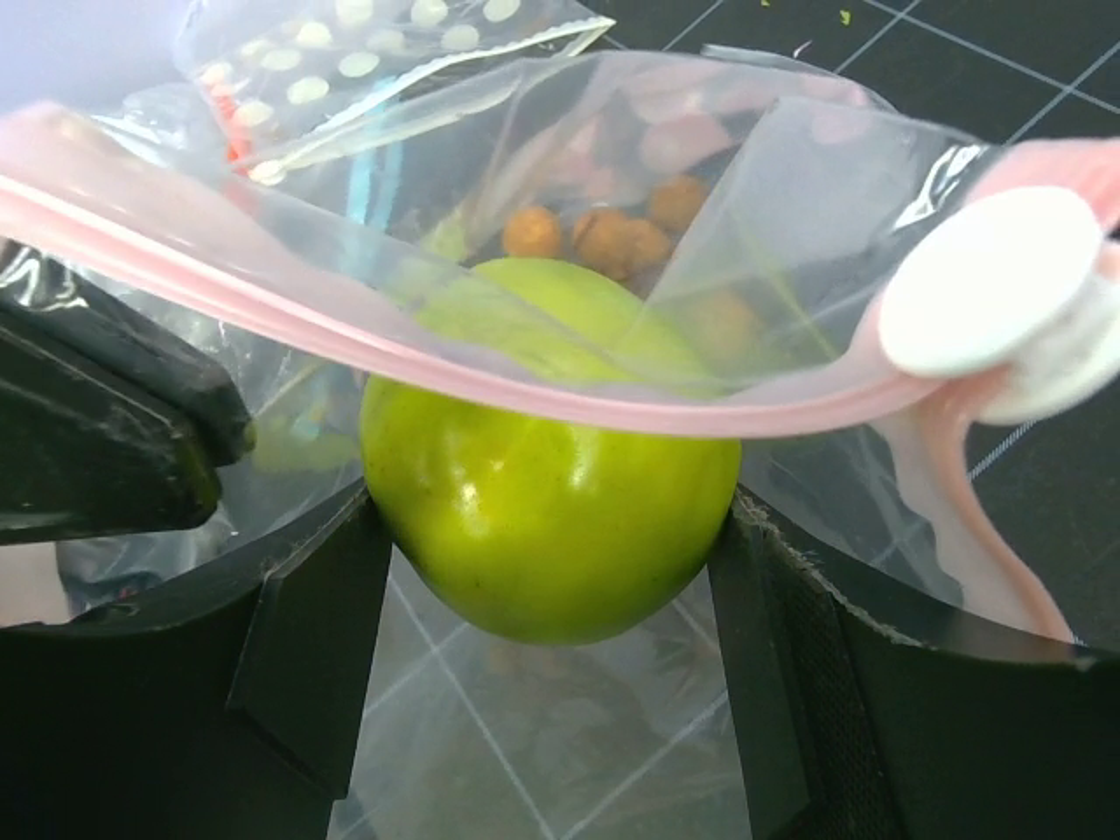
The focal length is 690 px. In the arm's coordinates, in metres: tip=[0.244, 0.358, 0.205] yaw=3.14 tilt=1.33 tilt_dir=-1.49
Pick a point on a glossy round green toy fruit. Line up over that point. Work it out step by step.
Glossy round green toy fruit: at (550, 510)
Where the gripper would land: (549, 501)
Offset right in the picture ≈ 0.013 m
Offset up in the picture ≈ -0.014 m
Picture right, in the arm's axes = (cos(yaw), sin(yaw)) = (cos(3.14), sin(3.14)) = (-1.000, 0.002)
Picture up, in the arm's axes = (-sin(yaw), cos(yaw)) = (-0.002, -1.000)
Move = offset right · picture right + offset up · picture up = 0.013 · (-1.000, 0.002) + (-0.014) · (-0.002, -1.000) = (-0.013, 0.014) m
New position = tip + move = (0.244, 0.358) + (-0.013, 0.014) = (0.231, 0.372) m
Distance to move = √((-0.013)² + 0.014²) = 0.019 m
Already lined up (within 0.02 m)? 0.019 < 0.02, so yes
